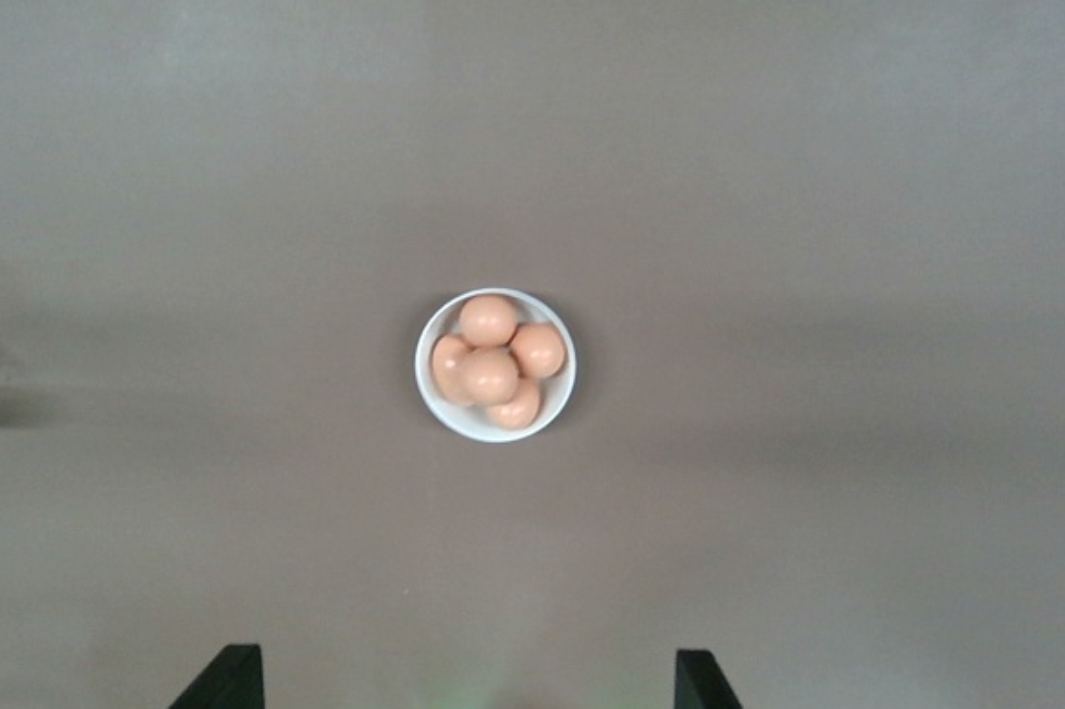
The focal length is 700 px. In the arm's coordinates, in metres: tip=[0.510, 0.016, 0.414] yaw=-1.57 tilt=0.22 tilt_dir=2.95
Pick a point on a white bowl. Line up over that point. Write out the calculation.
White bowl: pixel (470, 423)
Spot straight below the gripper: (523, 314)
Offset right in the image ~ -0.042 m
Offset up in the image ~ -0.083 m
Image right, in the arm's axes = (cos(yaw), sin(yaw)) = (cos(-1.57), sin(-1.57)) = (0.001, -1.000)
Image up, in the arm's axes = (-sin(yaw), cos(yaw)) = (1.000, 0.001)
Move = offset right * image right + offset up * image up = -0.042 * (0.001, -1.000) + (-0.083) * (1.000, 0.001) = (-0.083, 0.042) m
New position = tip + move = (0.510, 0.016) + (-0.083, 0.042) = (0.427, 0.058) m
Length of the move = sqrt((-0.083)**2 + 0.042**2) = 0.093 m
Lined up before the move (within 0.02 m)? 0.093 >= 0.02, so no
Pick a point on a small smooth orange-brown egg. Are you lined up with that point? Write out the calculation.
Small smooth orange-brown egg: pixel (539, 347)
Spot straight below the gripper: (523, 314)
Offset right in the image ~ 0.012 m
Offset up in the image ~ -0.018 m
Image right, in the arm's axes = (cos(yaw), sin(yaw)) = (cos(-1.57), sin(-1.57)) = (0.001, -1.000)
Image up, in the arm's axes = (-sin(yaw), cos(yaw)) = (1.000, 0.001)
Move = offset right * image right + offset up * image up = 0.012 * (0.001, -1.000) + (-0.018) * (1.000, 0.001) = (-0.018, -0.012) m
New position = tip + move = (0.510, 0.016) + (-0.018, -0.012) = (0.492, 0.004) m
Length of the move = sqrt((-0.018)**2 + (-0.012)**2) = 0.022 m
Lined up (within 0.02 m)? 0.022 >= 0.02, so no
